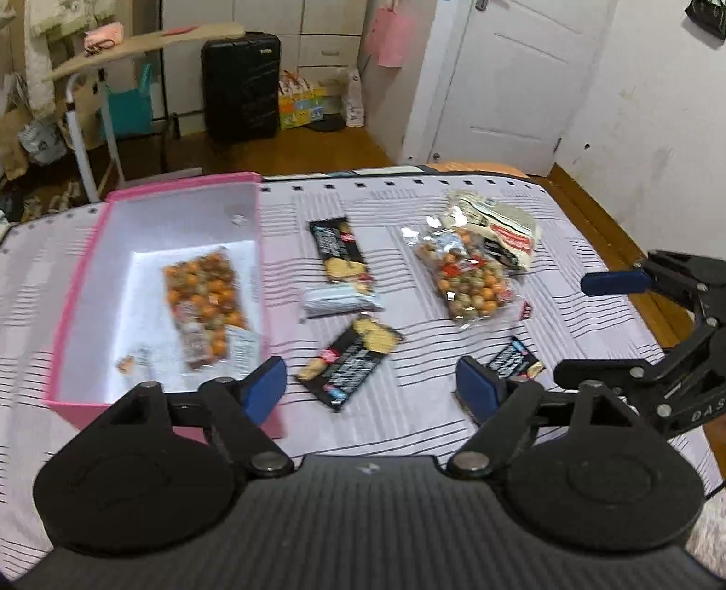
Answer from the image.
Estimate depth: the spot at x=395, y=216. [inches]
I'd estimate 20.8 inches.

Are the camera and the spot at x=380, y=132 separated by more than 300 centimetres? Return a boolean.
false

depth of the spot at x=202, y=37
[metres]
Maybe 0.609 metres.

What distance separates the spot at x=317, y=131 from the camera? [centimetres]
I'd estimate 161.8 centimetres.

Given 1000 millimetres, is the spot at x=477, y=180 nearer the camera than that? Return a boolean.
true

